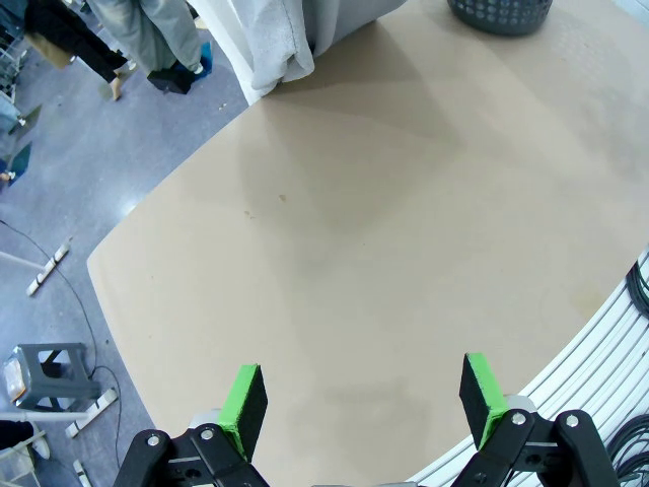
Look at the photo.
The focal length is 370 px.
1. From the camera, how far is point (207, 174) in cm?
About 56.5 cm.
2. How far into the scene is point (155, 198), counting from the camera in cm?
I'd estimate 58.3 cm.
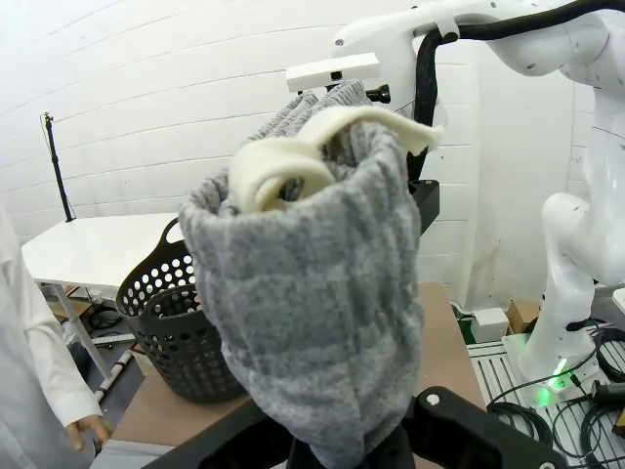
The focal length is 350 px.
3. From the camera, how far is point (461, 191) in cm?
About 154.4 cm.
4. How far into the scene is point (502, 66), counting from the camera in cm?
I'd estimate 125.4 cm.
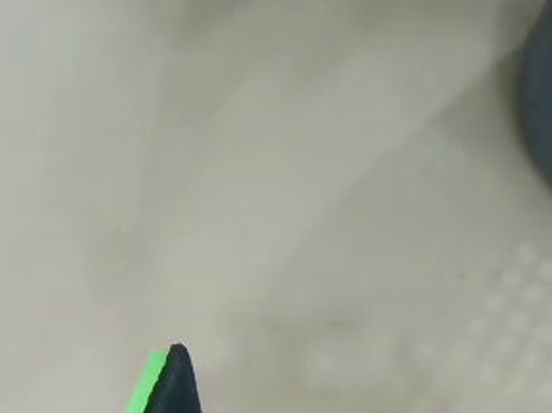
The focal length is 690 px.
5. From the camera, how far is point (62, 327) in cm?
About 45.4 cm.
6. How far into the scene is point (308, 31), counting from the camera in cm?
I'd estimate 49.3 cm.
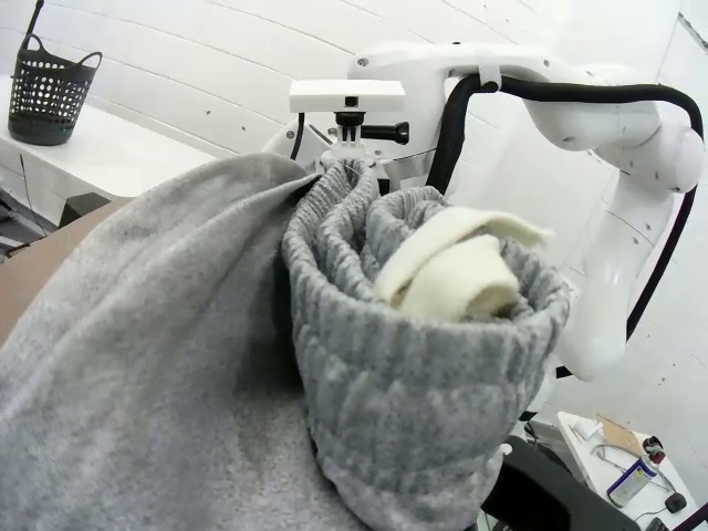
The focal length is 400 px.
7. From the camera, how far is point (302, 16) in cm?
About 134.5 cm.
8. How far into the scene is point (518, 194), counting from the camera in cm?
I'd estimate 155.9 cm.
